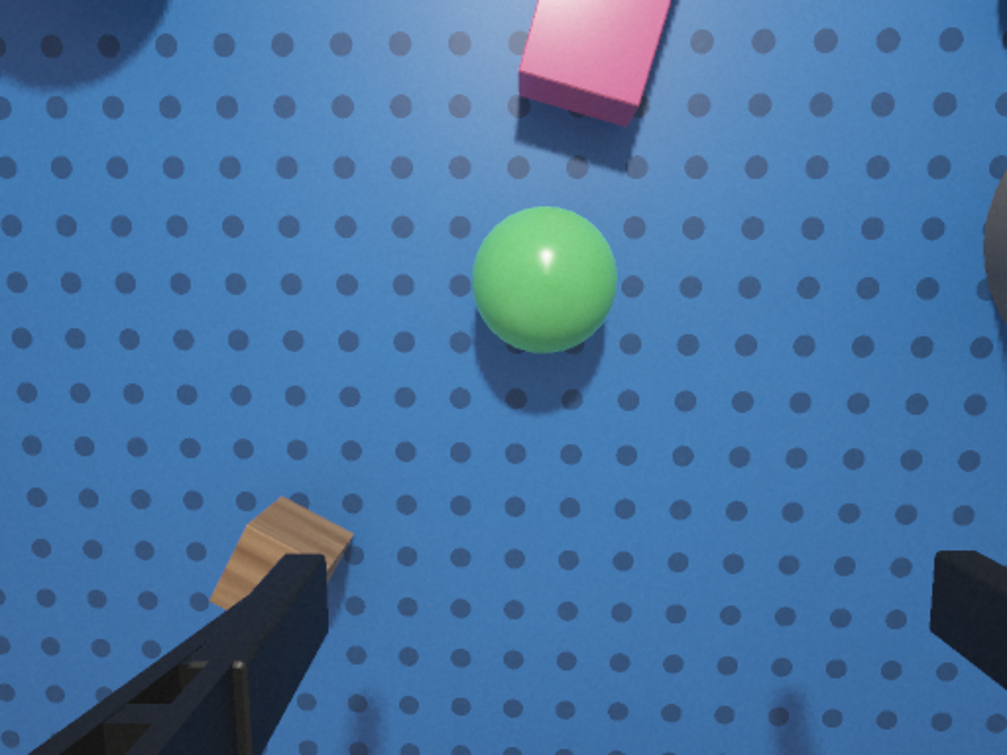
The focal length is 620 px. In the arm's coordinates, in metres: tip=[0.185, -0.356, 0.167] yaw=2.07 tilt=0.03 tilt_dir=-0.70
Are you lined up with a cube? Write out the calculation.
Cube: at (272, 541)
Going straight down, the gripper lands at: (584, 464)
Gap right in the image ~ -0.091 m
Gap up in the image ~ -0.015 m
Image right, in the arm's axes = (cos(yaw), sin(yaw)) = (cos(2.07), sin(2.07)) = (-0.479, 0.878)
Image up, in the arm's axes = (-sin(yaw), cos(yaw)) = (-0.878, -0.479)
Move = gap right * image right + gap up * image up = -0.091 * (-0.479, 0.878) + (-0.015) * (-0.878, -0.479) = (0.057, -0.073) m
New position = tip + move = (0.185, -0.356) + (0.057, -0.073) = (0.242, -0.429) m
Distance to move = sqrt(0.057**2 + (-0.073)**2) = 0.093 m
Lined up (within 0.02 m)? 0.093 >= 0.02, so no
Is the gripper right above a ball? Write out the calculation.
Ball: at (543, 280)
Going straight down, the gripper lands at: (584, 464)
Gap right in the image ~ -0.014 m
Gap up in the image ~ 0.058 m
Image right, in the arm's axes = (cos(yaw), sin(yaw)) = (cos(2.07), sin(2.07)) = (-0.479, 0.878)
Image up, in the arm's axes = (-sin(yaw), cos(yaw)) = (-0.878, -0.479)
Move = gap right * image right + gap up * image up = -0.014 * (-0.479, 0.878) + 0.058 * (-0.878, -0.479) = (-0.044, -0.040) m
New position = tip + move = (0.185, -0.356) + (-0.044, -0.040) = (0.141, -0.396) m
Distance to move = sqrt((-0.044)**2 + (-0.040)**2) = 0.059 m
Lined up (within 0.02 m)? 0.059 >= 0.02, so no
